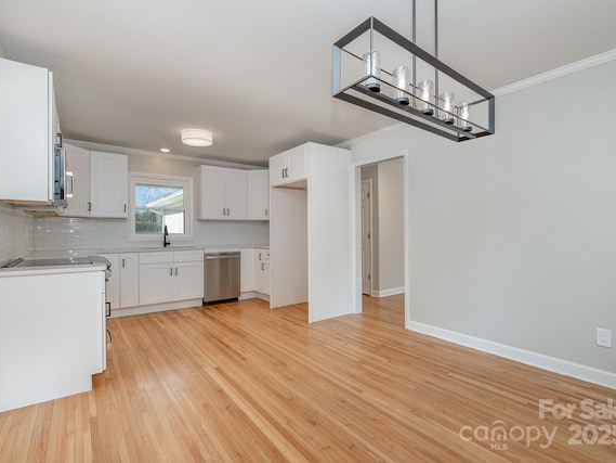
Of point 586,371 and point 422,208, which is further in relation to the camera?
point 422,208

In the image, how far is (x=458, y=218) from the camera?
3205 millimetres

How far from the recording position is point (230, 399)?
2152mm

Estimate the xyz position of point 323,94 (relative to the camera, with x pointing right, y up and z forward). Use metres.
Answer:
(0.14, 1.28, 2.96)

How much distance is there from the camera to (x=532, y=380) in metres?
2.43

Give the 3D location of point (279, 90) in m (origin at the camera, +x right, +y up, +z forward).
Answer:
(-0.26, 1.28, 2.87)

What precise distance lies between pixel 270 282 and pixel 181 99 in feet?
9.43

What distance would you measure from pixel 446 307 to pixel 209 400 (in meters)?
2.46

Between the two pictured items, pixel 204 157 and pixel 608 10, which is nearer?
pixel 608 10

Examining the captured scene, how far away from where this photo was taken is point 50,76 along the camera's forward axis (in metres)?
2.14

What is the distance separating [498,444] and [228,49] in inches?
116

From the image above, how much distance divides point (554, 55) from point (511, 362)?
8.09 feet

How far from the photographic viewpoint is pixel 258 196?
558 centimetres

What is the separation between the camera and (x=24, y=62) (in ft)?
7.79

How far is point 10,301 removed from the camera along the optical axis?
6.66 ft

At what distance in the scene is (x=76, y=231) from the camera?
4.33 meters

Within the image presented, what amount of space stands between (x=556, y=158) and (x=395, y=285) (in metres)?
3.56

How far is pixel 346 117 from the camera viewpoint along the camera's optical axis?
139 inches

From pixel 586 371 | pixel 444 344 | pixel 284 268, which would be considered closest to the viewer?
pixel 586 371

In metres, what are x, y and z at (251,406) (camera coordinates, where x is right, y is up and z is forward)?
(-0.37, -1.15, 2.07)

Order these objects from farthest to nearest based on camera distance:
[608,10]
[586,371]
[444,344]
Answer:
[444,344] → [586,371] → [608,10]

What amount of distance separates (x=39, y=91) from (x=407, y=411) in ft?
10.5
